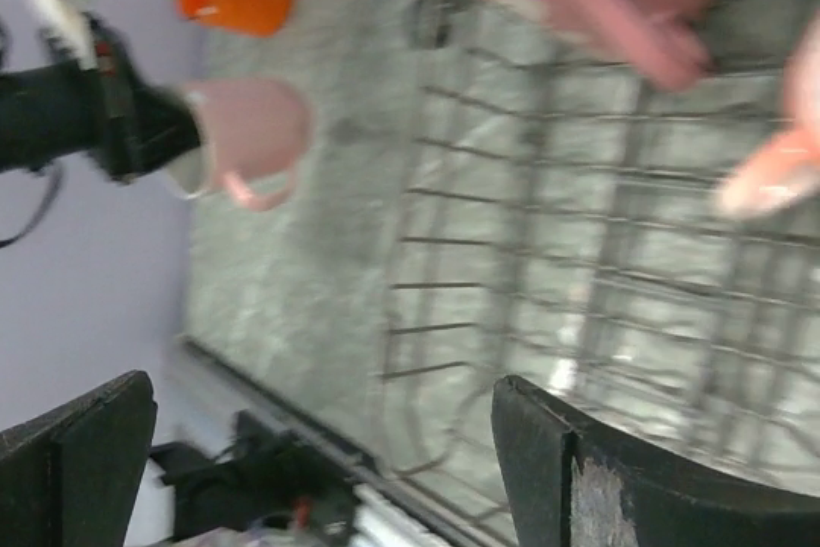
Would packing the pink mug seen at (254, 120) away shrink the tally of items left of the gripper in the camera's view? Yes.
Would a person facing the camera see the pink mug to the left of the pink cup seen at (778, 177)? No.
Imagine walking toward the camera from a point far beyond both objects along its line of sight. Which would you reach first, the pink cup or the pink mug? The pink mug.
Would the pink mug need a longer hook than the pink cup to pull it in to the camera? Yes.
